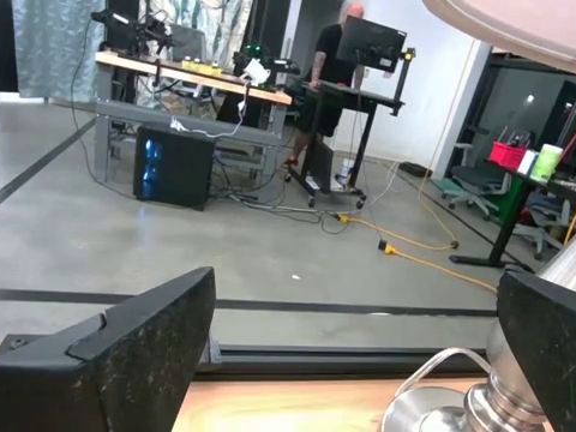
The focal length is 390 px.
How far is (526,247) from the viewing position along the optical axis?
8.719ft

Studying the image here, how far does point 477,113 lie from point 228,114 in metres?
2.362

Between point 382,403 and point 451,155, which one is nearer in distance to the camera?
point 382,403

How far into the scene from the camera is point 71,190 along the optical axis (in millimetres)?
2117

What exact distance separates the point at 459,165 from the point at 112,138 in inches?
114.05

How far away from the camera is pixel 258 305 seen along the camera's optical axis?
1.473 metres

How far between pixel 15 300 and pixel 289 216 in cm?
139.7

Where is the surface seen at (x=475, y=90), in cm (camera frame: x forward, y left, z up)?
(345.8, -174.0, 116.3)

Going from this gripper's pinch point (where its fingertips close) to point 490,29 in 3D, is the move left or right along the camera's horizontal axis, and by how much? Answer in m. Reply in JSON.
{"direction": "right", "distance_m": 0.105}

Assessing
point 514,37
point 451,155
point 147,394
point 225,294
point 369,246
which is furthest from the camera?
point 451,155

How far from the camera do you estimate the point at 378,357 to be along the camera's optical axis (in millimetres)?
335

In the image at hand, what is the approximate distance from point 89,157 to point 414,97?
2730mm

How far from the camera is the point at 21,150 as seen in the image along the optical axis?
249.2cm

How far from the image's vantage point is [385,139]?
3687 mm

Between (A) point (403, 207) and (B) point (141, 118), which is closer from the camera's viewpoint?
(B) point (141, 118)

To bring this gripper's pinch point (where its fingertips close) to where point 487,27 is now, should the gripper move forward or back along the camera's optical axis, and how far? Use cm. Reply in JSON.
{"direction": "forward", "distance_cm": 12.0}

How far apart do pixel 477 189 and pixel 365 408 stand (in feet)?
10.851

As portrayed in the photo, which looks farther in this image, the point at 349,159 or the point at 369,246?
the point at 349,159

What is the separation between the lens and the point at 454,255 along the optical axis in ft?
7.574

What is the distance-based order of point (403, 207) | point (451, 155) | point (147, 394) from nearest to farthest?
point (147, 394), point (403, 207), point (451, 155)

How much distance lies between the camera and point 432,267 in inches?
82.08

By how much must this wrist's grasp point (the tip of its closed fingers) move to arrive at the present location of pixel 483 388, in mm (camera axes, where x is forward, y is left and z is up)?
(124, -103, -88)

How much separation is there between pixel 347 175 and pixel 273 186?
0.636 metres

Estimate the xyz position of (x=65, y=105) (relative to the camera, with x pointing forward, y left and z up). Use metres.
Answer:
(3.745, 2.037, 1.020)

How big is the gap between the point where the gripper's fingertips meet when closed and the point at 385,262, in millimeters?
2005

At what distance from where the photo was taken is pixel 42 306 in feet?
4.229

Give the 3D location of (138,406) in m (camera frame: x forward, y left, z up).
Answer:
(0.073, 0.027, -0.035)
